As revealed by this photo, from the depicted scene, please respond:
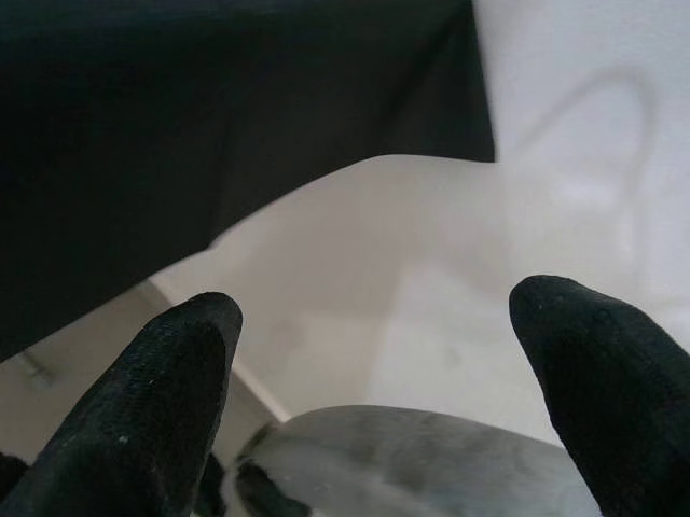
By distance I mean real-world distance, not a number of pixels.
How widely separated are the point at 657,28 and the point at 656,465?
0.296 metres

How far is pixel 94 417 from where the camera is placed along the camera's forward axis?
6.0 cm

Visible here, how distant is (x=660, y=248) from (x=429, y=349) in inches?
9.53

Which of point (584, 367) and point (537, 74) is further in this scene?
point (537, 74)

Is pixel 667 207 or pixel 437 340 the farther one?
pixel 437 340

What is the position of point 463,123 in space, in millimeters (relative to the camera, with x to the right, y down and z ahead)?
(88, -104, 336)

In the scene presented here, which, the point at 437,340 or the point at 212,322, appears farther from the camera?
the point at 437,340

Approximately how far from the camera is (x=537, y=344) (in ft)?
0.292

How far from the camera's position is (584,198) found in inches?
13.00

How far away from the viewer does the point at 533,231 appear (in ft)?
1.189

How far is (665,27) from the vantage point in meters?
0.257

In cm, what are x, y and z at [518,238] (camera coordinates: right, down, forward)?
(14.4, -1.6, 37.2)

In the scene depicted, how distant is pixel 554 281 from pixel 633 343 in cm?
2.5

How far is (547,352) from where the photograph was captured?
0.085 m

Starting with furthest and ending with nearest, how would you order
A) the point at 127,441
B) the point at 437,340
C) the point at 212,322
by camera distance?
the point at 437,340 → the point at 212,322 → the point at 127,441

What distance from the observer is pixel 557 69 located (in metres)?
0.292

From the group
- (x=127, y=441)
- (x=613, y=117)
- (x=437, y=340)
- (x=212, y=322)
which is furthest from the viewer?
(x=437, y=340)

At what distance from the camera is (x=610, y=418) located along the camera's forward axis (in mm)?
67

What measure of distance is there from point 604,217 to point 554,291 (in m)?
0.289

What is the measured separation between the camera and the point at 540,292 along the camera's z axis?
3.59 inches

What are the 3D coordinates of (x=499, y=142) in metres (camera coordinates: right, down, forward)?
(0.116, -0.088, 0.335)

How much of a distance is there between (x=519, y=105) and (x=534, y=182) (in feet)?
0.203
